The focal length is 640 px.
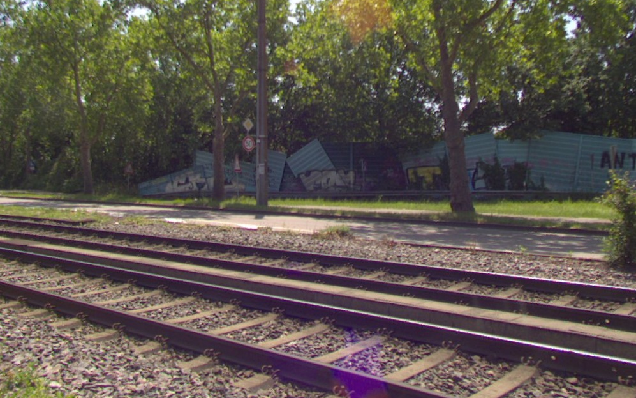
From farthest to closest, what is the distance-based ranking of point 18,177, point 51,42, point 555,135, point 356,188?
1. point 18,177
2. point 356,188
3. point 555,135
4. point 51,42

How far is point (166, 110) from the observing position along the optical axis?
5077cm

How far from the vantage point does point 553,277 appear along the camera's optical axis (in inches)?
363

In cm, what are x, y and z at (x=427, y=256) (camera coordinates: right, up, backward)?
(190, -97, -1138)

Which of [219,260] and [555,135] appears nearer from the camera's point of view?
[219,260]

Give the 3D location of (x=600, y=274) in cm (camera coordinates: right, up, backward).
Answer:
(394, -101, -920)

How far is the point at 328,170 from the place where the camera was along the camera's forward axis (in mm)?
46462

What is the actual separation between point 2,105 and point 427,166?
4366 cm

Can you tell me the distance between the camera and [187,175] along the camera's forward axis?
2210 inches

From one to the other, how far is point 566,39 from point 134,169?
4185cm

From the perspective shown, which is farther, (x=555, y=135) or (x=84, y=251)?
(x=555, y=135)

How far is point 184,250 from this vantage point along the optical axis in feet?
41.1

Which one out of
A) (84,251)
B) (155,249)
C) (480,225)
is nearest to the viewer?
(84,251)

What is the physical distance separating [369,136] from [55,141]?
38.2 meters

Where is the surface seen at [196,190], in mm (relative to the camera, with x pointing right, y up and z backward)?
(-9468, 639, -48991)

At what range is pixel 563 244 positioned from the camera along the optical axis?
15.3 m

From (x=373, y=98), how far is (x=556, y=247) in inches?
1176

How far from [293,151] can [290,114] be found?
4.19 meters

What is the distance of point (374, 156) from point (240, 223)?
76.3ft

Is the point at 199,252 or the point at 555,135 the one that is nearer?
the point at 199,252

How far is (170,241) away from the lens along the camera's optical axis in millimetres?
14051

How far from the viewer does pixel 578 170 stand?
1669 inches

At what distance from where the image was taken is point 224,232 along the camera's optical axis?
17228mm
